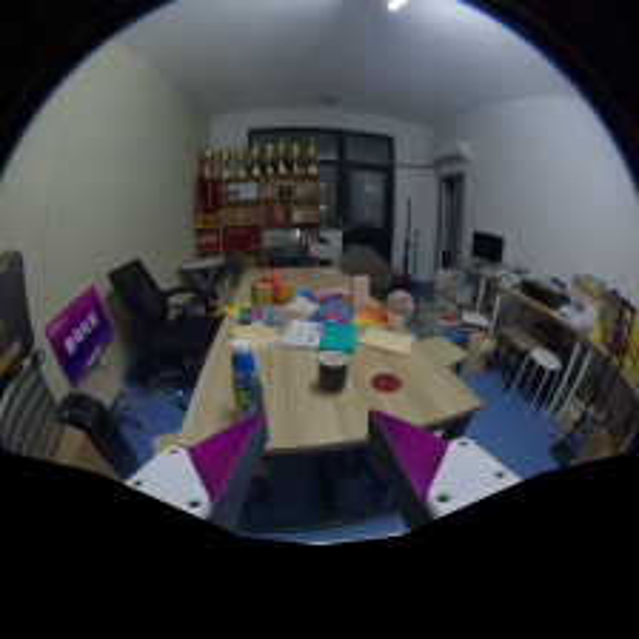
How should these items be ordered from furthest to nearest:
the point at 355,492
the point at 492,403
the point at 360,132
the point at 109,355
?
1. the point at 360,132
2. the point at 492,403
3. the point at 109,355
4. the point at 355,492

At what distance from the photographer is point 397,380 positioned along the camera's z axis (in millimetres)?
729

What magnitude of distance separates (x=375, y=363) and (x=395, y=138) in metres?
4.223

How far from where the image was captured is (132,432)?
1136 mm

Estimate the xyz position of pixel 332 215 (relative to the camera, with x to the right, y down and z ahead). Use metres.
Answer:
(0.177, -1.623, 3.709)

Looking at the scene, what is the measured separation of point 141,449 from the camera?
103.7cm

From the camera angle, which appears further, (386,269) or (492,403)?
(386,269)

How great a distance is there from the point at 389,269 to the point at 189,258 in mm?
2762

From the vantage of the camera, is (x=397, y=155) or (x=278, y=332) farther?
(x=397, y=155)

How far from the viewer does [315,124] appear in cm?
303.9

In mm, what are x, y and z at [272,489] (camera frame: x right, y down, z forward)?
(-245, 863, 1021)

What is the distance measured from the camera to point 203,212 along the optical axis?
3.125m

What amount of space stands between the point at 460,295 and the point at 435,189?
250.2 cm

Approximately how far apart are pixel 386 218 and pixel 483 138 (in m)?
2.232

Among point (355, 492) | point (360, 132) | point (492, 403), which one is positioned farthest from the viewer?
point (360, 132)

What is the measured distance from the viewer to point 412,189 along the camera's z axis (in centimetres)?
370.5

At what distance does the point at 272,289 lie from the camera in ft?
4.197

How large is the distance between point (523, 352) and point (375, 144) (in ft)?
12.315

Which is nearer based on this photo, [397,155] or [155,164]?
[155,164]

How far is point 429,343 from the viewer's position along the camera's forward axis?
5.216ft

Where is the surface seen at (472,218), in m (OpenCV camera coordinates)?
(2.150, -1.422, 2.855)

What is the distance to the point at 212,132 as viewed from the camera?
9.144 feet

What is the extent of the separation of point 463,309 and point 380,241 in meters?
1.993
